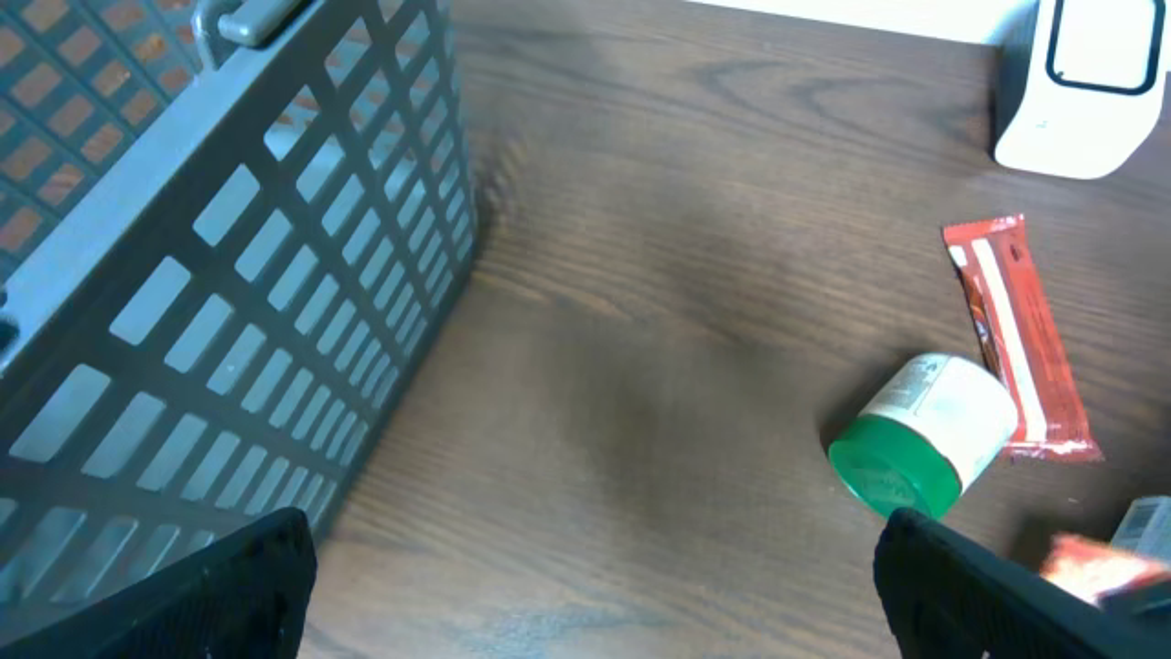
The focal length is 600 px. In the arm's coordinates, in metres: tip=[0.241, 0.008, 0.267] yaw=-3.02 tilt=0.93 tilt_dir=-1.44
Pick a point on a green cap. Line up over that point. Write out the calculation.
Green cap: pixel (891, 467)
Spot straight below the gripper: (594, 606)
Gap right in the image ≈ 0.157 m
Gap up in the image ≈ 0.064 m
Image right, in the arm's axes = (cos(yaw), sin(yaw)) = (cos(-3.02), sin(-3.02)) = (-0.993, -0.121)
Image up, in the arm's axes = (-sin(yaw), cos(yaw)) = (0.121, -0.993)
Move = gap right * image right + gap up * image up = 0.157 * (-0.993, -0.121) + 0.064 * (0.121, -0.993) = (-0.148, -0.083) m
Goal = tip + move = (0.241, 0.008) + (-0.148, -0.083) = (0.093, -0.075) m
Length of the move = sqrt((-0.148)^2 + (-0.083)^2) = 0.170 m
Lined up to begin with (within 0.02 m)? 0.170 >= 0.02, so no
